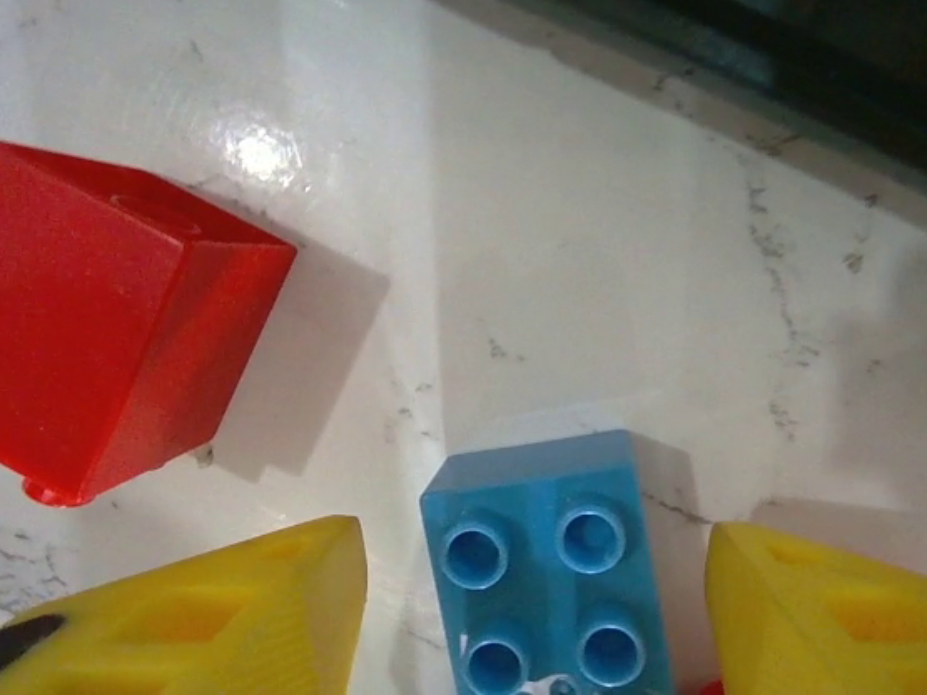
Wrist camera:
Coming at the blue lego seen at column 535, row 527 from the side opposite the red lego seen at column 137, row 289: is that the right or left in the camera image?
right
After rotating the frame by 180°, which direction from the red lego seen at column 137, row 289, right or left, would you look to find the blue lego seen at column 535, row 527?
left
